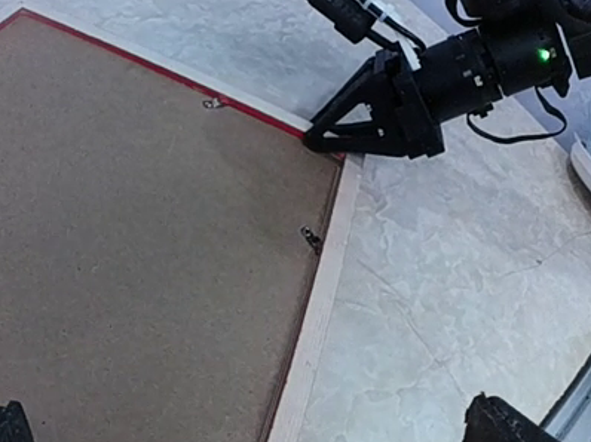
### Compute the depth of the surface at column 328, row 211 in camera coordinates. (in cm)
39.5

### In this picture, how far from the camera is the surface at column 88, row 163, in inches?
13.1

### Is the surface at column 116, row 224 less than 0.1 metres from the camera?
no

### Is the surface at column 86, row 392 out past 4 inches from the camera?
yes

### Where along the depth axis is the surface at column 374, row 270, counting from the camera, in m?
0.376

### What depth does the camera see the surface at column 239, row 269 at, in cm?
33.2

